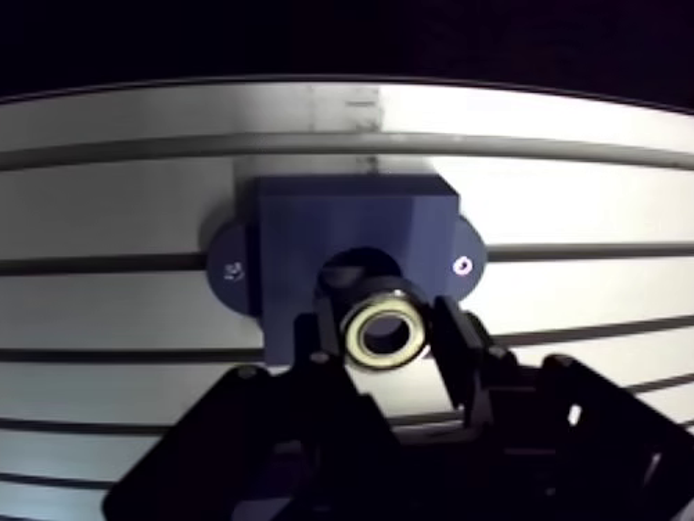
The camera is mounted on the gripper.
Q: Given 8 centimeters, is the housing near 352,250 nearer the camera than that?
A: No.
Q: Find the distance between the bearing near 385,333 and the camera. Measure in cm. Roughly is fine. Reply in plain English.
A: The bearing near 385,333 has a depth from the camera of 19 centimeters.
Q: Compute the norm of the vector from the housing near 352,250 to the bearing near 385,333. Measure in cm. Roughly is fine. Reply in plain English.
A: The housing near 352,250 and the bearing near 385,333 sit about 3 centimeters from each other.
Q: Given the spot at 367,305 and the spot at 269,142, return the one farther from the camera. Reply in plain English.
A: Comparing how far the spot at 367,305 and the spot at 269,142 are from the camera, the farther is the spot at 269,142.
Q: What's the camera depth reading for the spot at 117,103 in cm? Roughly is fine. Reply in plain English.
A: Relative to the camera, the spot at 117,103 sits at a depth of 18 centimeters.
